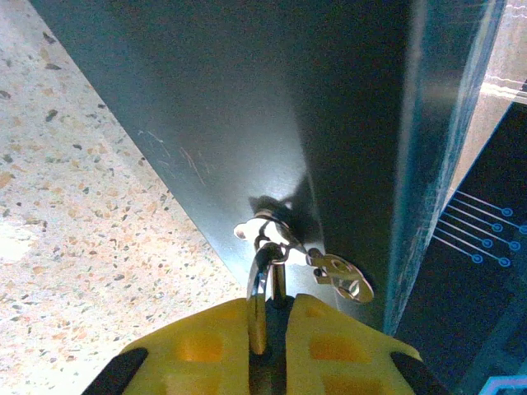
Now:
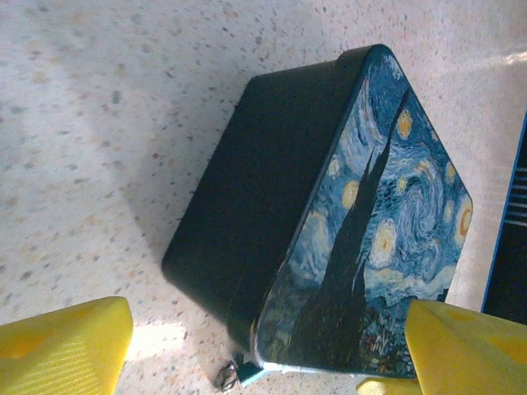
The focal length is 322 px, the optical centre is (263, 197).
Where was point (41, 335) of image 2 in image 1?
on the gripper
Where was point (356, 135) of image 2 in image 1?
out of view
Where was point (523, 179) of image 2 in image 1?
[459, 202]
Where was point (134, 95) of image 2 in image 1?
out of view
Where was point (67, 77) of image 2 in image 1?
out of view
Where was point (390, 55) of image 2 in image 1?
out of view
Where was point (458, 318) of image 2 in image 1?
on the gripper
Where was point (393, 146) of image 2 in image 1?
out of view
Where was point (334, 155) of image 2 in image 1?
out of view
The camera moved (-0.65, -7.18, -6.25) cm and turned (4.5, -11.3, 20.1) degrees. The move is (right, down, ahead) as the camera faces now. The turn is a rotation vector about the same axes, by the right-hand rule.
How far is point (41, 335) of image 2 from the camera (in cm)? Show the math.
In image 1: it moves with the camera, so can't triangulate
Estimated depth ≈ 7.0 cm
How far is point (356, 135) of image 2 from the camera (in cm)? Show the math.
In image 1: out of view, so can't triangulate
Estimated depth ≈ 12.0 cm
